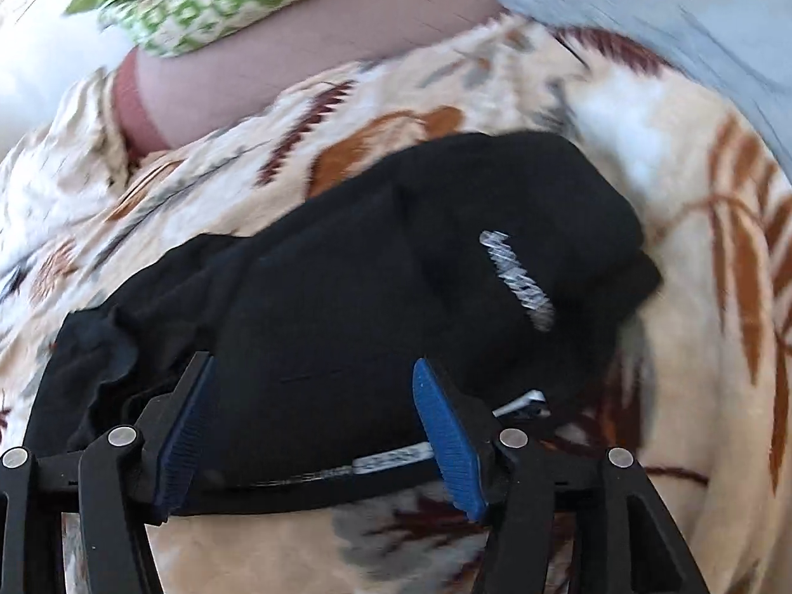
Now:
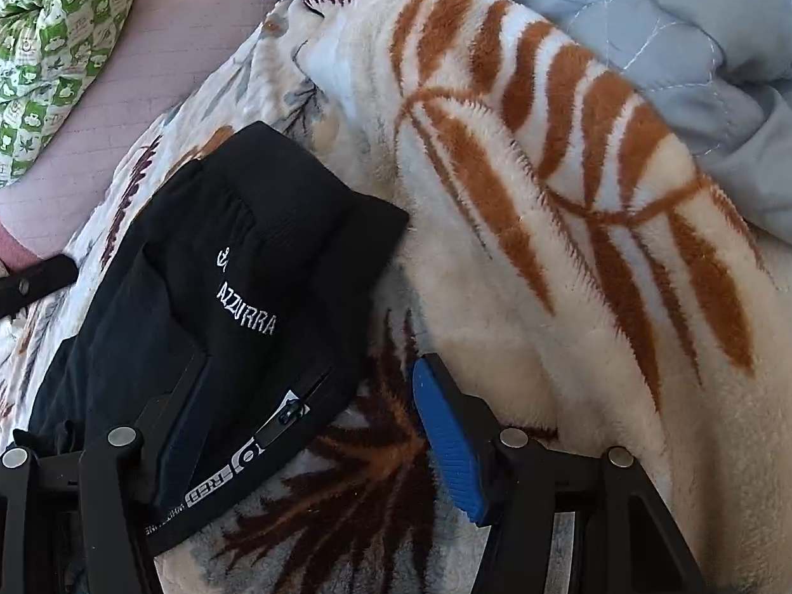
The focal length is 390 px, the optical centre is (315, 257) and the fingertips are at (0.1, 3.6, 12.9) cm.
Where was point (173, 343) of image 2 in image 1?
[414, 293]
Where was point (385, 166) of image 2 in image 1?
[651, 230]
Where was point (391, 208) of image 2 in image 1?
[654, 268]
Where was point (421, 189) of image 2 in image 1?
[682, 264]
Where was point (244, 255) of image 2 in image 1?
[552, 254]
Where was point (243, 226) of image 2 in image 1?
[538, 223]
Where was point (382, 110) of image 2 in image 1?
[676, 188]
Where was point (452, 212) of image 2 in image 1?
[706, 293]
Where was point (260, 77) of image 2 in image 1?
[505, 82]
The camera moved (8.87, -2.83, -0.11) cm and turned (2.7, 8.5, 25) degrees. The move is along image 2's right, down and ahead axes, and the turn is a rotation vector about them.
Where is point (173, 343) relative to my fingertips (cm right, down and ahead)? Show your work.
Match in image 1: (414, 293)
Lens distortion: small
With the camera's turn undone = (414, 293) rotated by (-2.7, -8.5, -25) degrees = (366, 278)
Shift in x = 366 − 173 = 193 px
Pixels from centre = 366 − 315 = 51 px
Depth = (focal length × move right − pixels from centre × move ahead) / shift = (390 × 8.87 − 51 × (-0.11)) / 193 = (3459.3 − (-5.61)) / 193 = 3464.91 / 193 = 18.0 cm
Right of the camera ≈ -7.0 cm
Down from the camera ≈ 4.3 cm
From the fingertips = (right, down, depth) − fingertips = (-7.0, 4.3, 18.0) − (0.1, 3.6, 12.9) = (-7.1, 0.7, 5.1) cm
Would the fingertips close on that exact spot? no
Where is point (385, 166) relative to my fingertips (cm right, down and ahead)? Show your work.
Match in image 1: (651, 230)
Lens distortion: too large to triangulate
Depth by eye ≈ 15.6 cm
Right of the camera = (x − centre x) × depth / focal length = (385 − 315) × 15.6 / 390 = 2.8 cm
Down from the camera = (y − centre y) × depth / focal length = (166 − 257) × 15.6 / 390 = -3.6 cm
From the fingertips = (right, down, depth) − fingertips = (2.8, -3.6, 15.6) − (0.1, 3.6, 12.9) = (2.7, -7.2, 2.7) cm
Would the fingertips close on that exact spot? no
